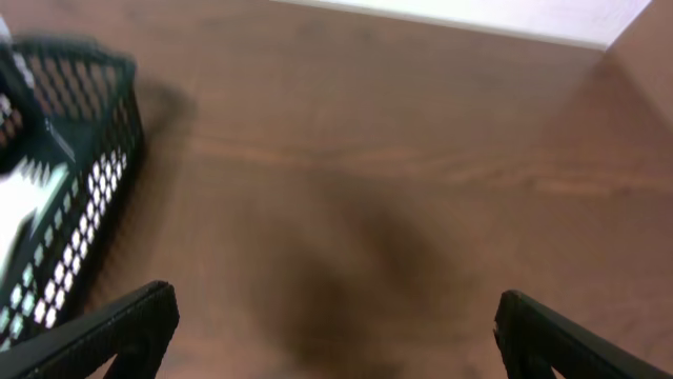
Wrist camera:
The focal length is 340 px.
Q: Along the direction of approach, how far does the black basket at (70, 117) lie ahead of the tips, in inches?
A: Around 10.0 in
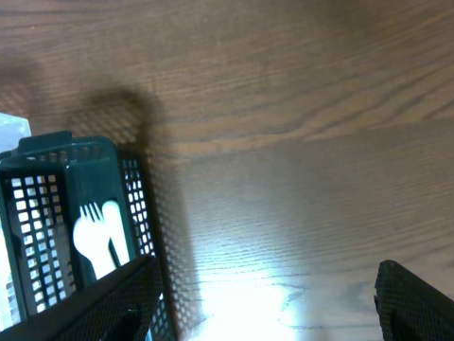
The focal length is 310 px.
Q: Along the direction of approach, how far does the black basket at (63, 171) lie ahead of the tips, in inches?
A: Around 10.5 in
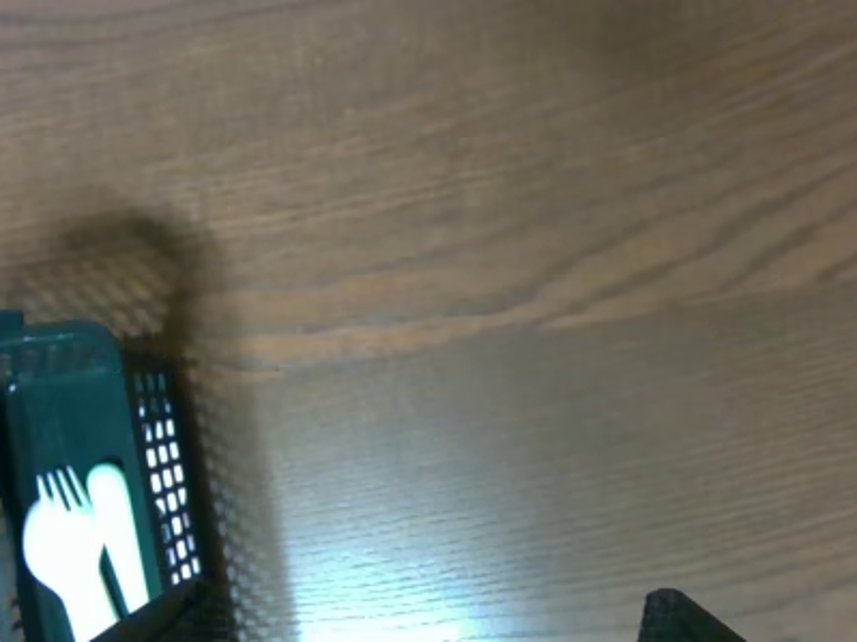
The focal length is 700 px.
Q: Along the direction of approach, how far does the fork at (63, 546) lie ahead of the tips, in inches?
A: Around 9.3 in
